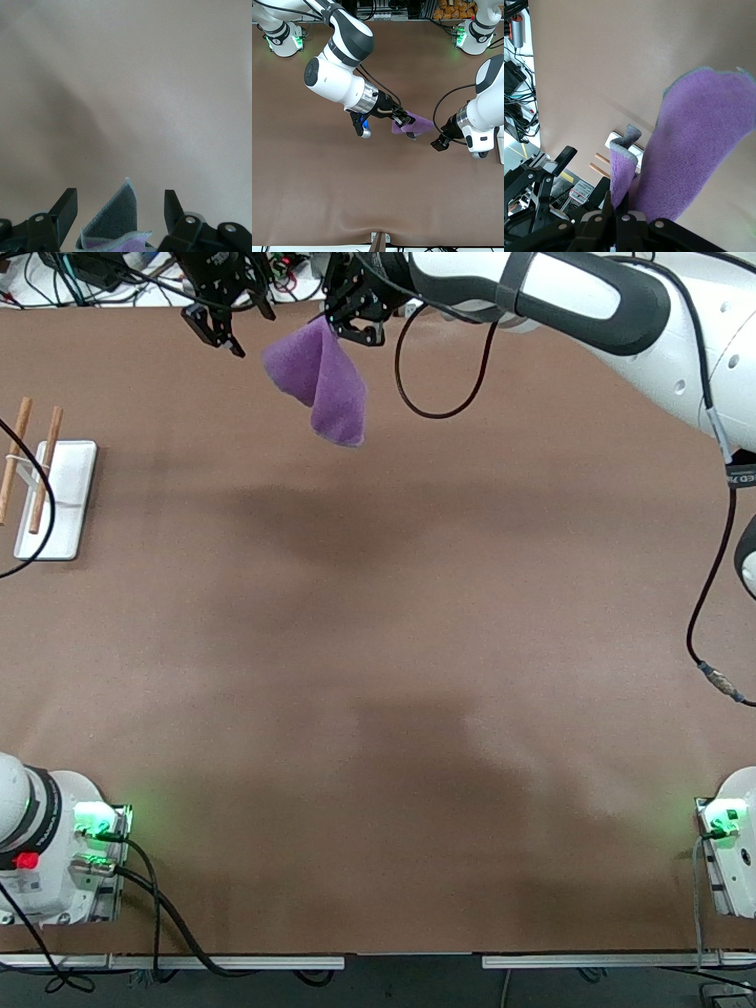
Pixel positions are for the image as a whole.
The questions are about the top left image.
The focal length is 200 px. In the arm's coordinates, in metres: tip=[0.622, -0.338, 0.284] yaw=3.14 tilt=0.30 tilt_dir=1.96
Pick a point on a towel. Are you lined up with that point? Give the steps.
Towel: pixel (114, 223)
Spot straight below the gripper: (112, 110)
Error right in the image ≈ -0.007 m
Error up in the image ≈ -0.031 m
Image right, in the arm's axes = (cos(yaw), sin(yaw)) = (cos(3.14), sin(3.14)) = (-1.000, 0.002)
Image up, in the arm's axes = (-sin(yaw), cos(yaw)) = (-0.002, -1.000)
Move = error right × image right + error up × image up = -0.007 × (-1.000, 0.002) + (-0.031) × (-0.002, -1.000) = (0.007, 0.031) m
Target = tip + move = (0.622, -0.338) + (0.007, 0.031) = (0.629, -0.307) m
Length of the move = √(0.007² + 0.031²) = 0.032 m
Lined up (within 0.02 m)? 0.032 ≥ 0.02, so no
